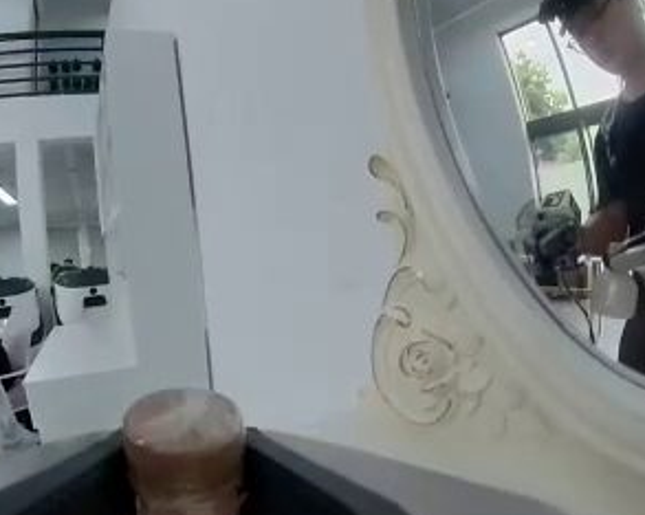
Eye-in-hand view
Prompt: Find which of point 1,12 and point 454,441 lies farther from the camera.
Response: Point 1,12.

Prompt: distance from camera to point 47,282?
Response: 2130 mm.

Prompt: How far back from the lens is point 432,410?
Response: 364 mm.

